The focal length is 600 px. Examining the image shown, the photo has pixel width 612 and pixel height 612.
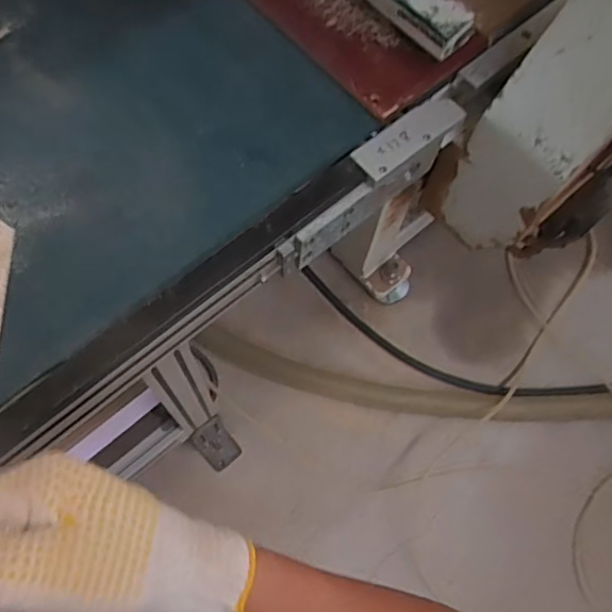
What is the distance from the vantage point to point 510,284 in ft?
5.092

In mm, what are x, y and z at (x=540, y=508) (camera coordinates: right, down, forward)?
(557, 484, 1429)

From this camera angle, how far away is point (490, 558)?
141.4 centimetres

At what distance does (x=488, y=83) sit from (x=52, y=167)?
0.640 m

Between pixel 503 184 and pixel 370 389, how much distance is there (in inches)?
26.67

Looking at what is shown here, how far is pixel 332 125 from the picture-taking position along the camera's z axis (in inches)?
34.28

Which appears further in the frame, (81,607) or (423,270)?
(423,270)

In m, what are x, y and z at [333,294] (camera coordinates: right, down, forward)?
(0.072, -0.030, 1.598)

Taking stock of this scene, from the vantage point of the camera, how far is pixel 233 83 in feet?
2.859

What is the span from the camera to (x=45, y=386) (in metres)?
0.705

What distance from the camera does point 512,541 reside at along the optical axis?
1421 millimetres

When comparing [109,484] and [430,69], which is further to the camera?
[430,69]

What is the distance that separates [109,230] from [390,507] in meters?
0.899

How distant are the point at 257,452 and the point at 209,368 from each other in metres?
0.238

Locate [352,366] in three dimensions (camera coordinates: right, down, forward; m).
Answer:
(0.119, 0.158, 1.543)

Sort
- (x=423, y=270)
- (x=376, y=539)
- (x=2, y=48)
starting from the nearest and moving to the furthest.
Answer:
(x=2, y=48)
(x=376, y=539)
(x=423, y=270)

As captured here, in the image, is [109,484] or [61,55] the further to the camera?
[61,55]

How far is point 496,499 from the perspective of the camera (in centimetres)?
142.5

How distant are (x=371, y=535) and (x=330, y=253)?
0.706 meters

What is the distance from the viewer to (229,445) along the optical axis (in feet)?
4.634

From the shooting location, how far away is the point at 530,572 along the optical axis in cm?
140.2

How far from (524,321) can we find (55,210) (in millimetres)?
1181

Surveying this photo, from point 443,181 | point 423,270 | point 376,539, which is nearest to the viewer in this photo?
point 443,181
